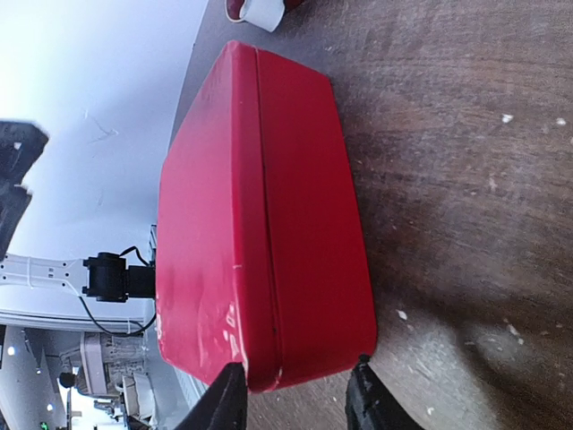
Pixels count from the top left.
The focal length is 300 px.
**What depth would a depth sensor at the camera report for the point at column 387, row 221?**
Around 0.134 m

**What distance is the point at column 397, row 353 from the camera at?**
Around 0.120 m

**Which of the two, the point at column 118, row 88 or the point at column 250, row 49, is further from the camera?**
The point at column 118, row 88

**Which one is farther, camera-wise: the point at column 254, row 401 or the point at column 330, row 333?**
The point at column 254, row 401

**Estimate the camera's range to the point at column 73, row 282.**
Around 0.411 m

